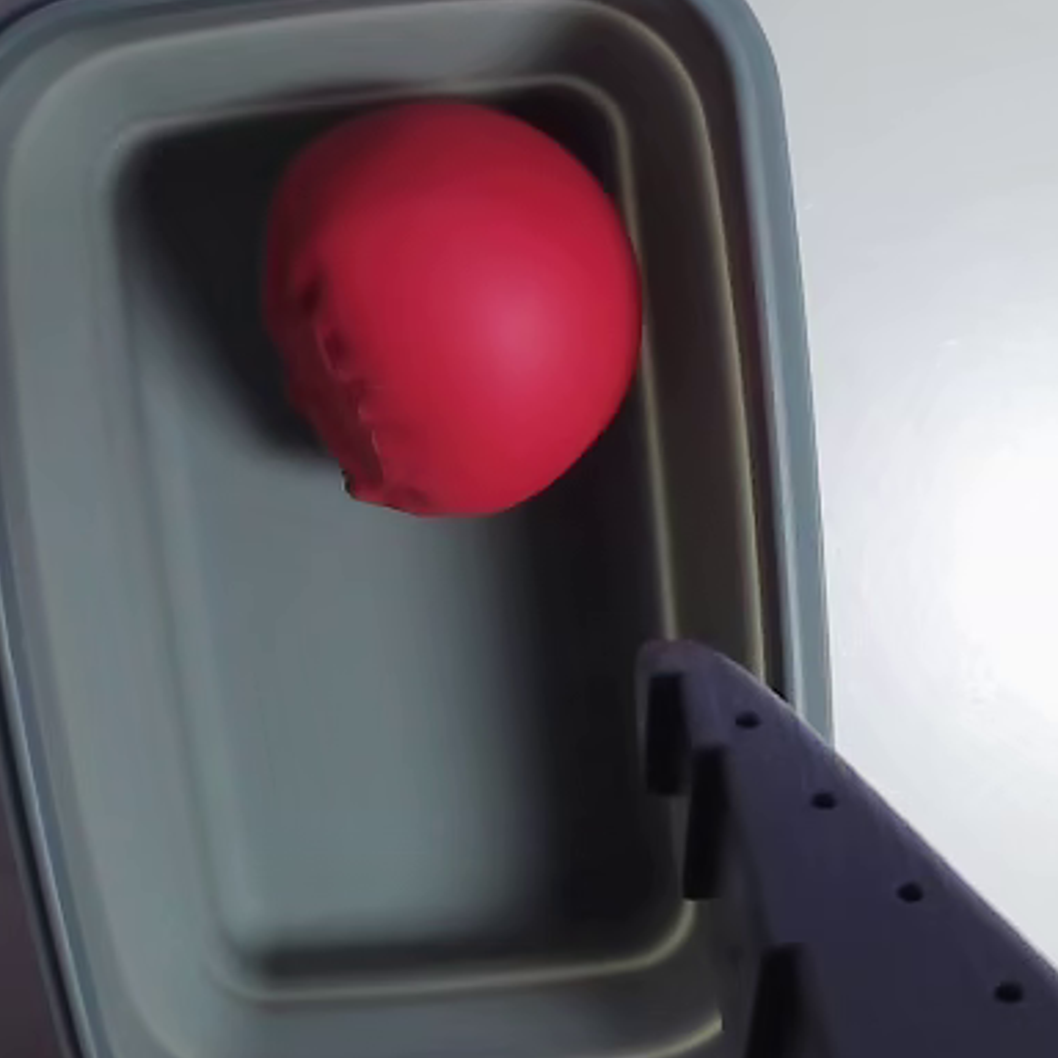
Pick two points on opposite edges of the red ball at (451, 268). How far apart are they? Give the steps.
Real size ≈ 6.3 cm
Endpoints: (451, 103), (451, 516)
Size in pixels = 516 − 103 = 413 px
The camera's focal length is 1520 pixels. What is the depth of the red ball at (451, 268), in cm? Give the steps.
Depth = focal length × real size ÷ size in pixels = 1520 × 6.3 ÷ 413 = 23.2 cm
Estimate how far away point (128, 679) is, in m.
0.24
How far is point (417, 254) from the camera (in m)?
0.21
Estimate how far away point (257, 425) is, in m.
0.27
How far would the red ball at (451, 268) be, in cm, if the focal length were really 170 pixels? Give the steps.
Depth = focal length × real size ÷ size in pixels = 170 × 6.3 ÷ 413 = 2.6 cm
